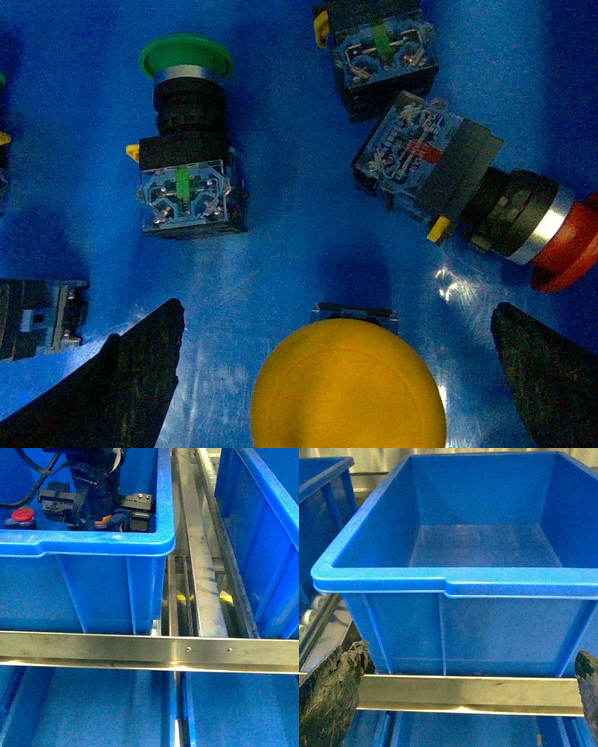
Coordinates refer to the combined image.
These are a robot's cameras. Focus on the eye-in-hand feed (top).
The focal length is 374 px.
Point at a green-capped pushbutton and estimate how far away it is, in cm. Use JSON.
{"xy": [187, 61], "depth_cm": 14.6}
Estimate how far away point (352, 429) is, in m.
0.07
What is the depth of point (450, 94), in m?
0.16
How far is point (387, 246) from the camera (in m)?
0.15
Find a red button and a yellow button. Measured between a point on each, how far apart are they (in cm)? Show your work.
Red button: at (572, 244), depth: about 10.9 cm
Yellow button: at (348, 391), depth: about 7.1 cm
Offset in the image plane: about 7.6 cm
Depth offset = 10.9 - 7.1 = 3.8 cm
Total distance = sqrt(offset in the image plane^2 + depth offset^2) = sqrt(7.6^2 + 3.8^2) = 8.5 cm
